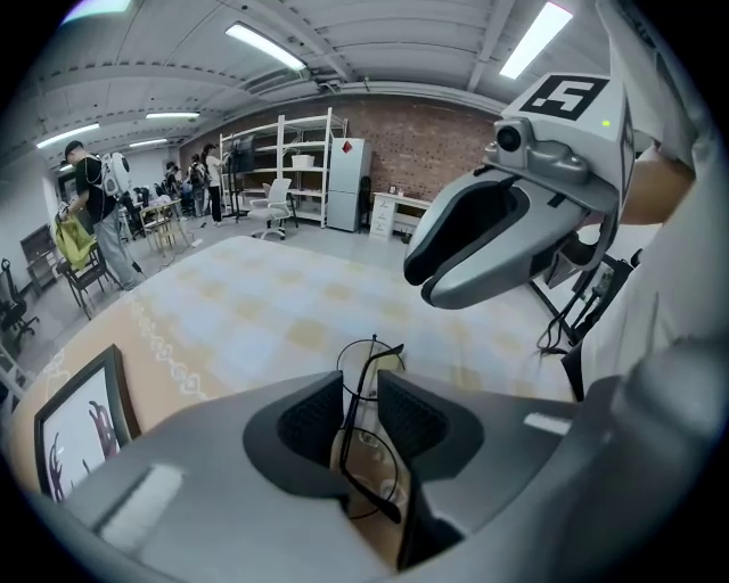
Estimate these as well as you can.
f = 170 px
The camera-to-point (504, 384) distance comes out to 12 centimeters.
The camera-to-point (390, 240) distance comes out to 288 centimeters.
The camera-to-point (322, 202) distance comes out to 274 centimeters.
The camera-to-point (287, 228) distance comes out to 280 centimeters.
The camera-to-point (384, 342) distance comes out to 15 centimeters.
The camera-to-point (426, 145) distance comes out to 223 centimeters.
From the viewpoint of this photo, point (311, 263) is 25 centimeters away.
